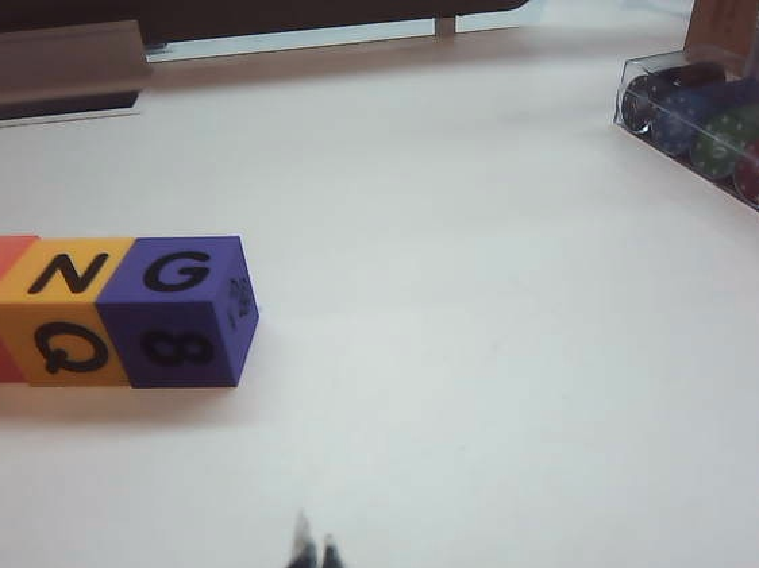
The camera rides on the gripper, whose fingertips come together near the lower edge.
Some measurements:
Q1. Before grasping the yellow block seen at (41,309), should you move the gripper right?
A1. no

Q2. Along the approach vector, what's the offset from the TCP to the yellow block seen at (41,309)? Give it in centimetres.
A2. roughly 17.9 centimetres

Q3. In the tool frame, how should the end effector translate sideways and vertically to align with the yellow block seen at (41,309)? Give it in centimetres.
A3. left 14.8 centimetres / down 6.1 centimetres

